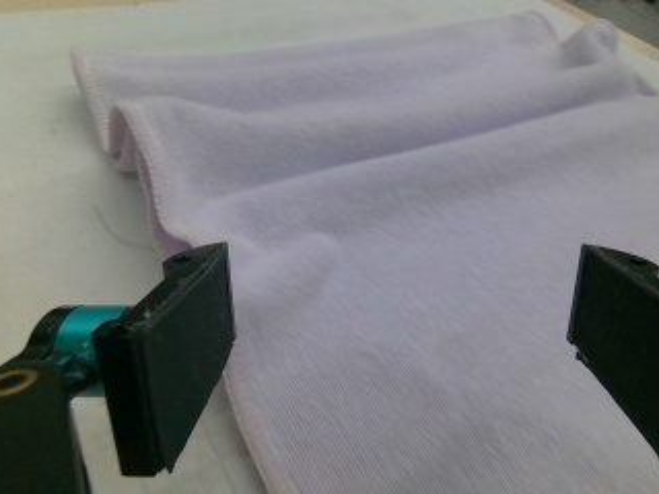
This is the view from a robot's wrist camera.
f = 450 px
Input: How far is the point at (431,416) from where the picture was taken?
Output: Roughly 14.6 cm.
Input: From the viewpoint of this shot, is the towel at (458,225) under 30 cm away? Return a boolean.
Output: True
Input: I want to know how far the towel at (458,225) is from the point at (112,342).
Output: Roughly 17.3 cm.
